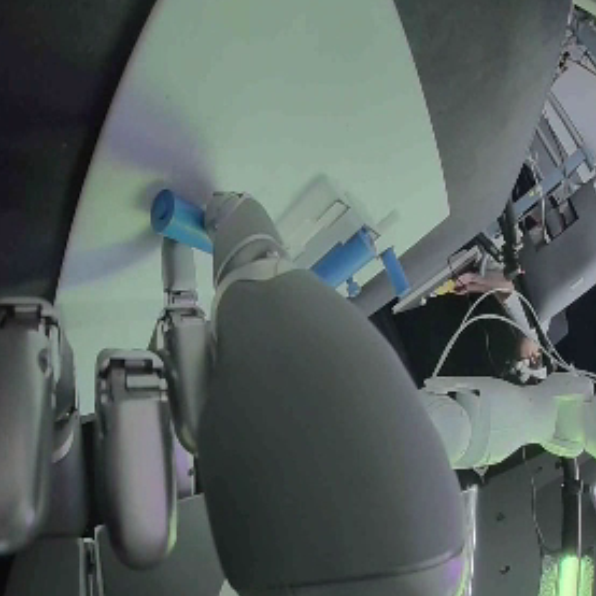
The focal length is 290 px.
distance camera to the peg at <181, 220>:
10.3 centimeters
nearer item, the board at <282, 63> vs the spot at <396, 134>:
The board at <282, 63>
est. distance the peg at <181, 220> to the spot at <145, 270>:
4.4 centimeters
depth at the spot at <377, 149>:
15.5 centimeters
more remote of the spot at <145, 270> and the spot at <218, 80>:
The spot at <145, 270>
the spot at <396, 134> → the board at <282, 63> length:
9.0 centimeters
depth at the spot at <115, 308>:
14.0 centimeters
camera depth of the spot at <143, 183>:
9.2 centimeters
